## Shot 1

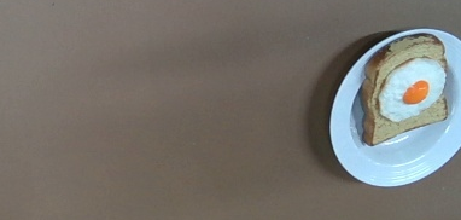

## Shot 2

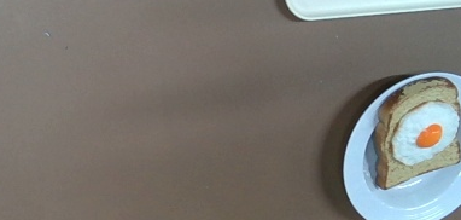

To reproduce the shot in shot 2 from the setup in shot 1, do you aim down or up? up
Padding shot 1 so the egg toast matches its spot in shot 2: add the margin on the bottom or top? top
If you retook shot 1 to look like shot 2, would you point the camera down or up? up
